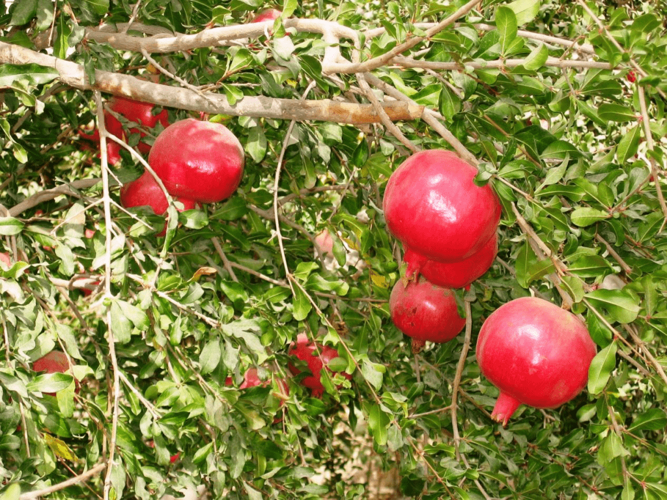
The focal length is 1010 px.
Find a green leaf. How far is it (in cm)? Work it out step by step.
Location: (602, 368)
Endpoints: (591, 393), (613, 342)
Size in pixels = √((613 - 591)² + (393 - 342)²) = 56 px
True size ≈ 4.3 cm
Depth = focal length × true size / size in pixels = 1010 × 4.3 / 56 = 77.6 cm
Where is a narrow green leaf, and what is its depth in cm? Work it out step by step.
Location: (615, 304)
Endpoints: (587, 293), (638, 313)
Size in pixels = √((638 - 587)² + (313 - 293)²) = 55 px
True size ≈ 4.2 cm
Depth = focal length × true size / size in pixels = 1010 × 4.2 / 55 = 77.1 cm
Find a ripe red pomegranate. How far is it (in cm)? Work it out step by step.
Location: (534, 355)
Endpoints: (492, 415), (573, 314)
Size in pixels = √((573 - 492)² + (415 - 314)²) = 129 px
True size ≈ 10.2 cm
Depth = focal length × true size / size in pixels = 1010 × 10.2 / 129 = 79.9 cm
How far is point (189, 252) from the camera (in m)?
1.01
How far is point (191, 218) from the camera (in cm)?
91.0
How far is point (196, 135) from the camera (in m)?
0.91
